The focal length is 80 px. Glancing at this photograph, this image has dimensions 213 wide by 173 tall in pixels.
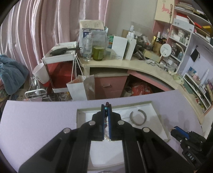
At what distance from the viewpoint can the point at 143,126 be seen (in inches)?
9.59

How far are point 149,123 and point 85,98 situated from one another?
0.43 metres

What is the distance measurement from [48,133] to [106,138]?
18.5 centimetres

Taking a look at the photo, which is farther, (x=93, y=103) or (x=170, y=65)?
(x=170, y=65)

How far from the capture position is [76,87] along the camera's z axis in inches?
19.40

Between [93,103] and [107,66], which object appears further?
[107,66]

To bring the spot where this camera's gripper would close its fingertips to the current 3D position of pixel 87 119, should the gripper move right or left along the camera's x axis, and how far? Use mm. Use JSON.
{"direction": "left", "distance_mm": 58}

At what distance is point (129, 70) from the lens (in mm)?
665

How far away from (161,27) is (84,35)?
1109 millimetres

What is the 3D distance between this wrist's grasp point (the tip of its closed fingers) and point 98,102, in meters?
0.17

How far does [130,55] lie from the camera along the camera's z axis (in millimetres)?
652

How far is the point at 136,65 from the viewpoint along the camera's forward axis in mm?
629

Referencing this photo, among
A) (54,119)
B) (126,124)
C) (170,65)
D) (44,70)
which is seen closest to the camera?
(126,124)

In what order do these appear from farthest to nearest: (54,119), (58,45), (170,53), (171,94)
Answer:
(170,53)
(58,45)
(171,94)
(54,119)

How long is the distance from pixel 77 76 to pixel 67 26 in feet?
1.66

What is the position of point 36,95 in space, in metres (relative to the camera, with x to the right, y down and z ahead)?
(-0.601, 0.073, 0.515)

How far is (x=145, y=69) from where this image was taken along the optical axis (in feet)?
2.04

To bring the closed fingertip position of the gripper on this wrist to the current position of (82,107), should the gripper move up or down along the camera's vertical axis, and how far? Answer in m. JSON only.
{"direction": "down", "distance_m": 0.038}

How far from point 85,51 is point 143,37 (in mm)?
729

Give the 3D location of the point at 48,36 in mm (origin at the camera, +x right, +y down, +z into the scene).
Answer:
(-556, -495, 528)

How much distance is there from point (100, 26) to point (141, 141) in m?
0.72

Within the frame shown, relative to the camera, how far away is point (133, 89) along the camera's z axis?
0.98 metres

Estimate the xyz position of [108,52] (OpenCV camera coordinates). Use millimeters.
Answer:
(17, -268, 591)

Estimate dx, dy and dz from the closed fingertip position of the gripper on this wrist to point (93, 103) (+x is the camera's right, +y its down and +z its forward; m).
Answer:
(-0.045, 0.027, 0.159)

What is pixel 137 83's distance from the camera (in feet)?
3.23

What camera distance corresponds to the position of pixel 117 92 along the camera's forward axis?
823 mm

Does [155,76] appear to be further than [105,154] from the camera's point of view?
Yes
